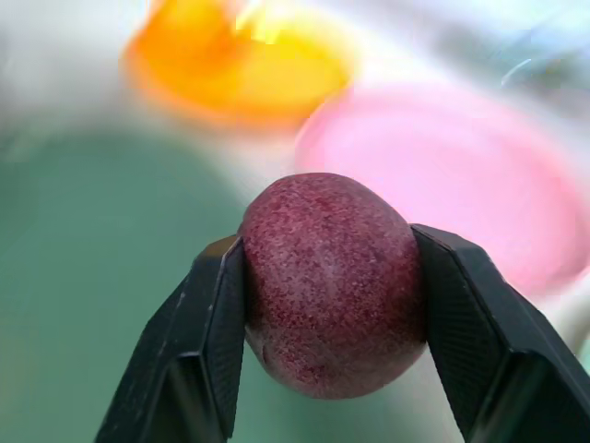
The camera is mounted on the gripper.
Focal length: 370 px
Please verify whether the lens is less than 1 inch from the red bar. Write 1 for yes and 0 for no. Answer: Not visible.
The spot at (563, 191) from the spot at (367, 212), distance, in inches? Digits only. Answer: 9.3
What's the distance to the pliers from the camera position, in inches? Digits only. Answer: Pliers not found.
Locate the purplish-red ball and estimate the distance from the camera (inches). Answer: (329, 281), 3.1 inches
